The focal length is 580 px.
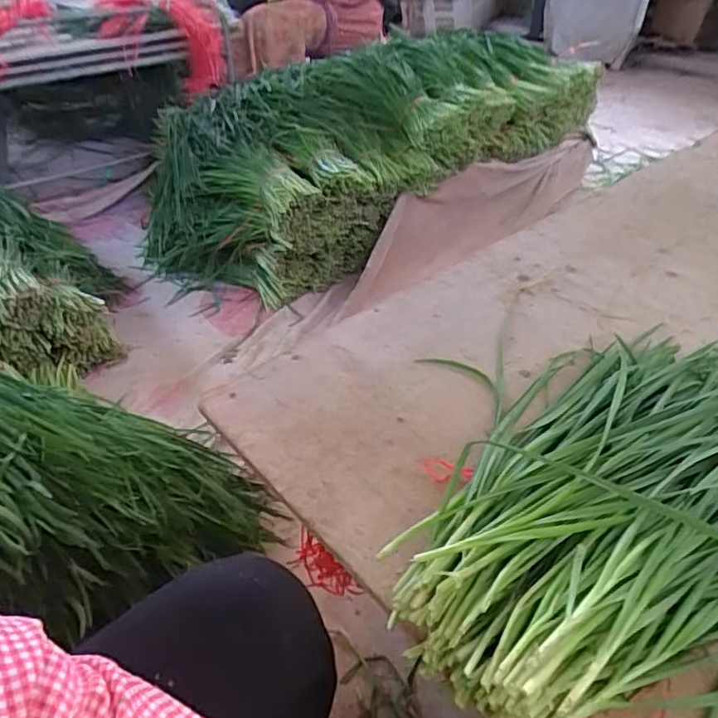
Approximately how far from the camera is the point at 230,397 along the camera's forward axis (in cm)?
55.6

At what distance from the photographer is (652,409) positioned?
0.483 m

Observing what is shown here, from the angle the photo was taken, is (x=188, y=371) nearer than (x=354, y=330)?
No

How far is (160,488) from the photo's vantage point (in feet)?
2.471

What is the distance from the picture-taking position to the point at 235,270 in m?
1.345

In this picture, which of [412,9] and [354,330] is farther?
[412,9]

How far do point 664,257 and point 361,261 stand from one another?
0.770 metres

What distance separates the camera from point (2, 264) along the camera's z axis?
100.5 centimetres

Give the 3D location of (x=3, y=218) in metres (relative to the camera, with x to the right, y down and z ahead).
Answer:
(-0.736, -0.291, 1.204)

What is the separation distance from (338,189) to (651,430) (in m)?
0.895

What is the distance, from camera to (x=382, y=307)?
65.2cm

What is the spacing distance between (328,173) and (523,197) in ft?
2.047

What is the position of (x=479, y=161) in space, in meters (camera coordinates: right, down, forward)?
(0.287, -0.470, 1.380)

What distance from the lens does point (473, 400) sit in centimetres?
55.5

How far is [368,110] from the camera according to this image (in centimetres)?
132.7

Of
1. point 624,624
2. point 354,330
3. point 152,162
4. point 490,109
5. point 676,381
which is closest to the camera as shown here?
point 624,624

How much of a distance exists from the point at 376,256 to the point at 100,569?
933mm

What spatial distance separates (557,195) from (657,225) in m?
0.897

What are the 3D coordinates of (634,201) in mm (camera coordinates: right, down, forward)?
(403, -230, 849)

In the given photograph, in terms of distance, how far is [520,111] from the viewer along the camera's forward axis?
1.380m

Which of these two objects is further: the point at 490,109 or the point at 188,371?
the point at 490,109

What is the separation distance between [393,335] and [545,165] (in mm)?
1130

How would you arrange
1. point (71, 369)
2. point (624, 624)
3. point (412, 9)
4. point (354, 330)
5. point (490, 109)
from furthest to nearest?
point (412, 9), point (490, 109), point (71, 369), point (354, 330), point (624, 624)
